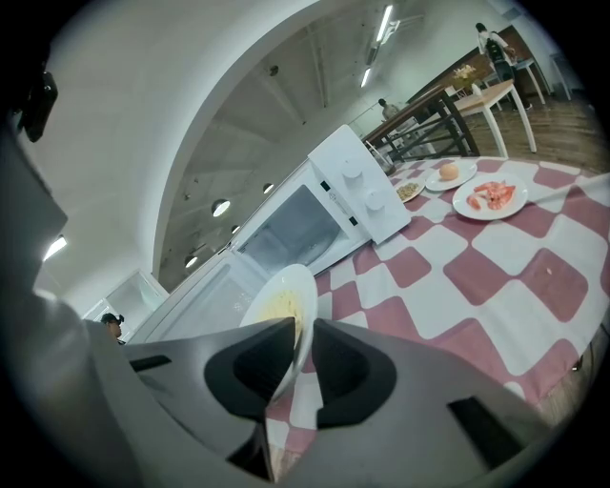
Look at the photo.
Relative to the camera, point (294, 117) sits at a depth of 342.7 cm.
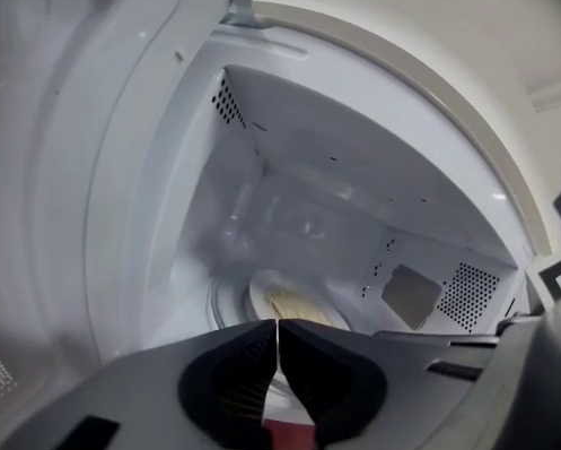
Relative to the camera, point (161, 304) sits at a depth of 9.3 cm.
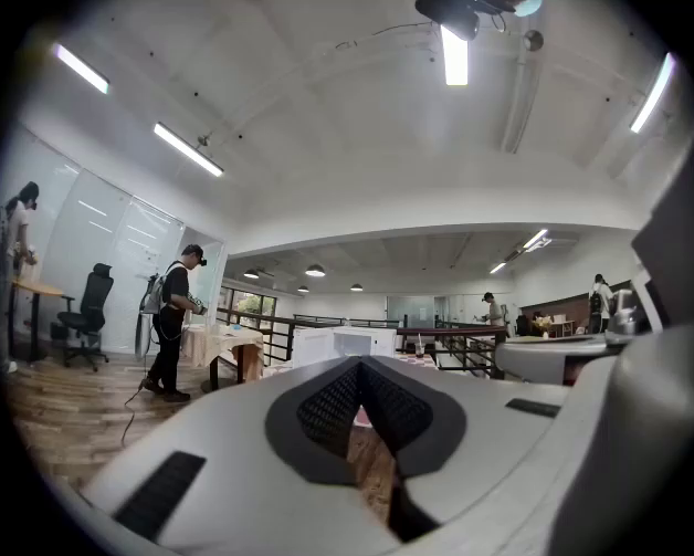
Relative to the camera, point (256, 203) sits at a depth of 316.5 cm.
